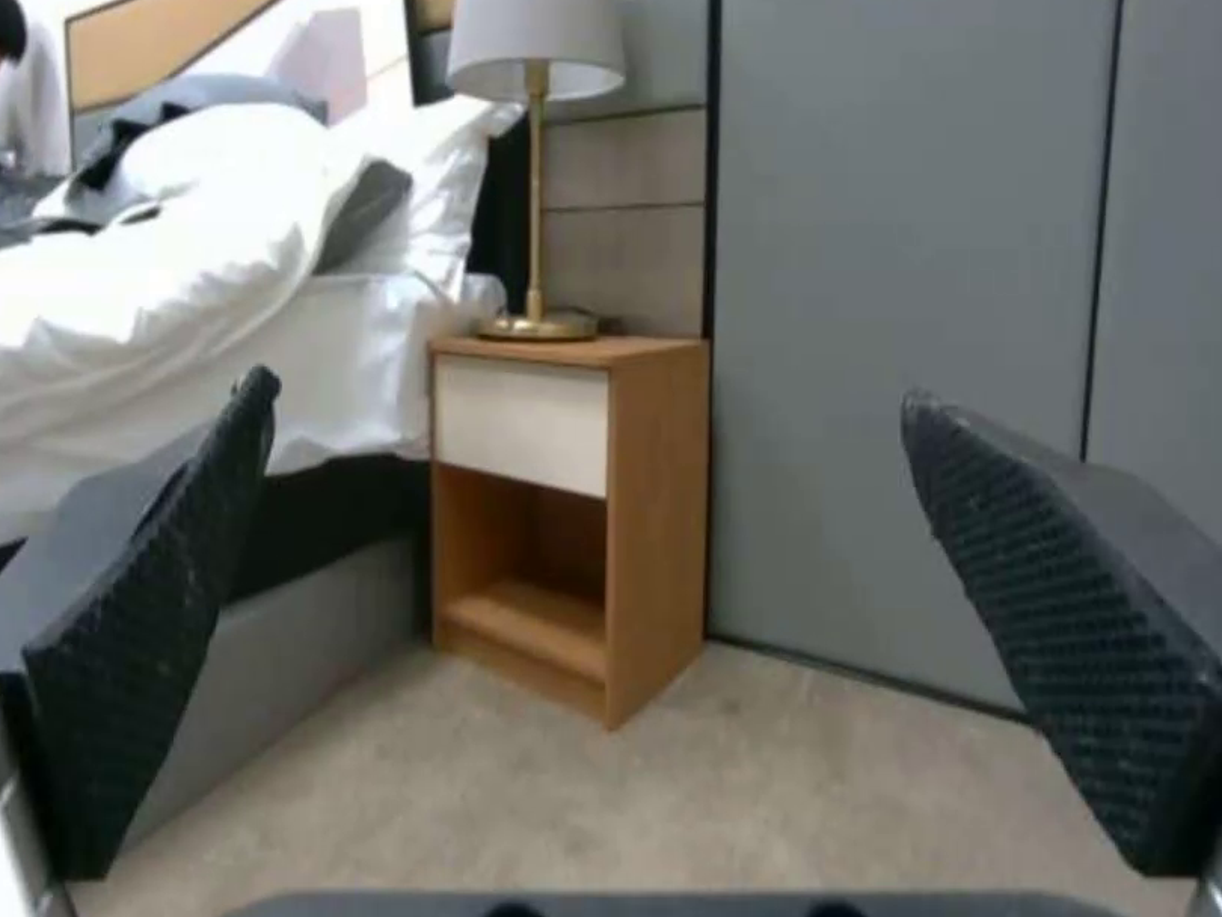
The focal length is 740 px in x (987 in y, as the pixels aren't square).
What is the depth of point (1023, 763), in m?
0.997
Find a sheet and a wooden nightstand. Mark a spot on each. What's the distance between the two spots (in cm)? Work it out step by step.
Sheet: at (347, 346), depth ≈ 109.4 cm
Wooden nightstand: at (568, 447), depth ≈ 107.8 cm
Gap in the image plane ≈ 34.4 cm
Depth gap = 109.4 - 107.8 = 1.6 cm
Straight-line distance = sqrt(gap in the image plane^2 + depth gap^2) = sqrt(34.4^2 + 1.6^2) = 34.4 cm
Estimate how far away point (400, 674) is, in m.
1.232
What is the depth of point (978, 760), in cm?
100.6
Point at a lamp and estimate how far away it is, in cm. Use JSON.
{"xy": [537, 29], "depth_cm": 111.3}
